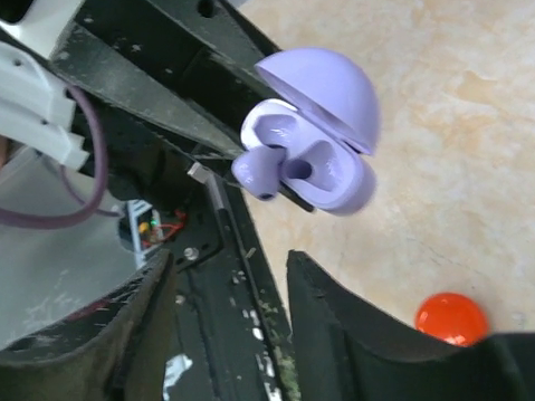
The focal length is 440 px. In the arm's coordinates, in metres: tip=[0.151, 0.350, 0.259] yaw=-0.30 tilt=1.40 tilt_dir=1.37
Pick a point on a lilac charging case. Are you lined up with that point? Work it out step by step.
Lilac charging case: pixel (328, 122)
Spot straight below the gripper: (393, 359)
Offset right in the image ~ 0.044 m (measured in the arm's xy plane; from this camera angle, the point appears left of the landing spot)
Offset up in the image ~ 0.025 m
Image right, in the arm's axes = (cos(yaw), sin(yaw)) = (cos(-0.30), sin(-0.30)) = (0.955, -0.296)
Image up, in the arm's axes = (-sin(yaw), cos(yaw)) = (0.296, 0.955)
Move = offset right * image right + offset up * image up = 0.044 * (0.955, -0.296) + 0.025 * (0.296, 0.955) = (0.049, 0.011) m
Goal = tip + move = (0.151, 0.350) + (0.049, 0.011) = (0.200, 0.361) m
Length of the move = sqrt(0.049**2 + 0.011**2) = 0.050 m
Lined up (within 0.02 m)? 0.050 >= 0.02, so no
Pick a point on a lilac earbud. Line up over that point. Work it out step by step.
Lilac earbud: pixel (257, 168)
Spot straight below the gripper: (393, 359)
Offset right in the image ~ 0.021 m (measured in the arm's xy plane; from this camera angle, the point appears left of the landing spot)
Offset up in the image ~ 0.016 m
Image right, in the arm's axes = (cos(yaw), sin(yaw)) = (cos(-0.30), sin(-0.30)) = (0.955, -0.296)
Image up, in the arm's axes = (-sin(yaw), cos(yaw)) = (0.296, 0.955)
Move = offset right * image right + offset up * image up = 0.021 * (0.955, -0.296) + 0.016 * (0.296, 0.955) = (0.025, 0.009) m
Goal = tip + move = (0.151, 0.350) + (0.025, 0.009) = (0.176, 0.359) m
Length of the move = sqrt(0.025**2 + 0.009**2) = 0.027 m
Lined up before the move (within 0.02 m)? 0.027 >= 0.02, so no
